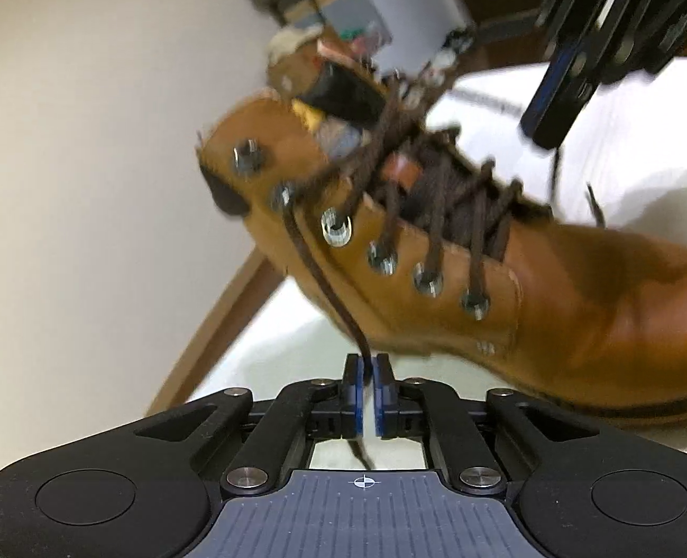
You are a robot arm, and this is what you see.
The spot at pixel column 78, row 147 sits 1.29 meters from the camera.
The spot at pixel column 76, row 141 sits 1.28 meters from the camera.
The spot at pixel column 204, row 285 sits 1.76 meters from the camera.
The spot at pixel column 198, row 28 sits 1.66 meters from the camera.
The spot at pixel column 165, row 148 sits 1.60 meters from the camera.
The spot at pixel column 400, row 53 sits 2.29 meters from the camera.
